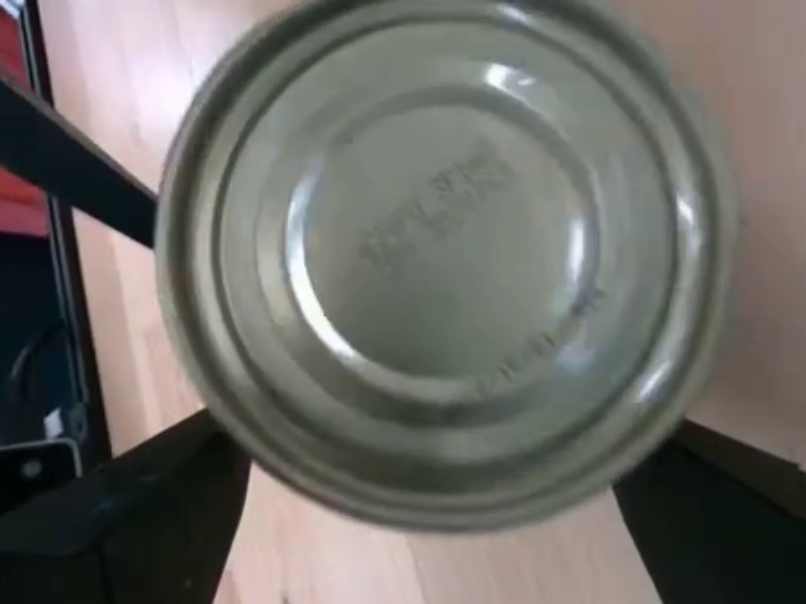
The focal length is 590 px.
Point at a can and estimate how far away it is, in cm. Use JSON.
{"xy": [447, 218], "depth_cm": 7.3}
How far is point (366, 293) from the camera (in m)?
0.074
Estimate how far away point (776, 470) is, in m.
0.072
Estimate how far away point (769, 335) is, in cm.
11.2
